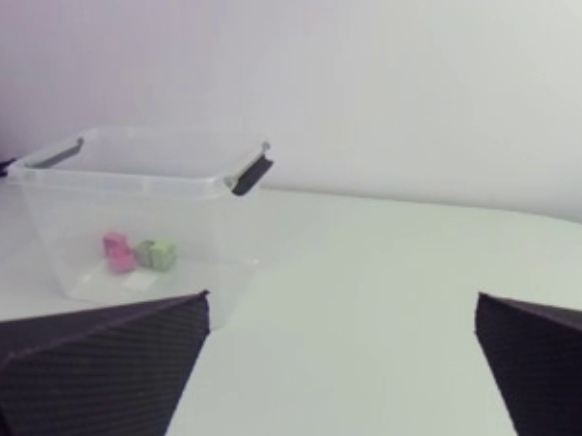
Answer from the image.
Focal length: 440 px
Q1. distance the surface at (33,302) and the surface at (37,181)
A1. Measured in 3D, the distance from the surface at (33,302) to the surface at (37,181) is 18.5 centimeters.

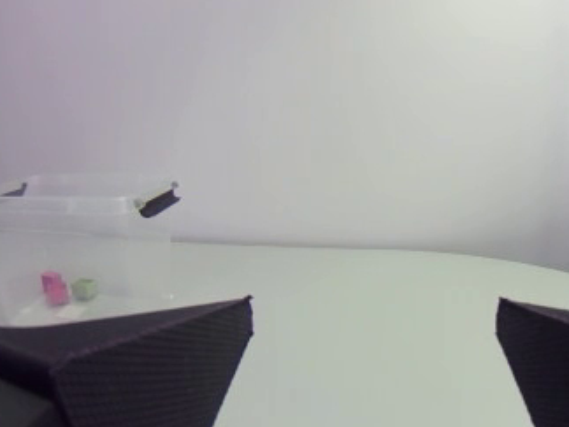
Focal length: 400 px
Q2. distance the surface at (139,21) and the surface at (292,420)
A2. Measured in 3D, the distance from the surface at (139,21) to the surface at (292,420) is 79.0 centimeters.

